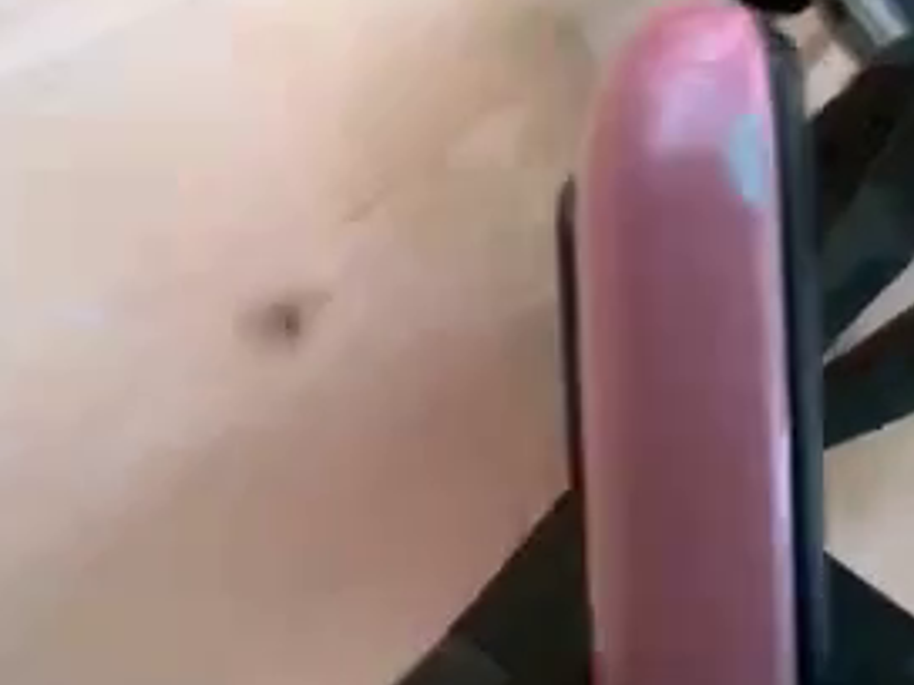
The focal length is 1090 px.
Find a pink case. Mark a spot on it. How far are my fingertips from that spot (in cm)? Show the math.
Where the fingertips would meet: at (665, 544), depth ≈ 11.0 cm
Pink case: at (683, 313), depth ≈ 5.6 cm
Ahead = object depth − fingertip depth = 5.6 − 11.0 = -5.4 cm
Right of the fingertips ≈ -0.4 cm
Down from the fingertips ≈ -2.1 cm
Straight-line distance = √(ahead² + right² + down²) = √((-5.4)² + (-0.4)² + (-2.1)²) = 5.8 cm
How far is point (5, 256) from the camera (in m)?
0.136
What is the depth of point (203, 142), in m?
0.159
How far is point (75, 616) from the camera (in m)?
0.130
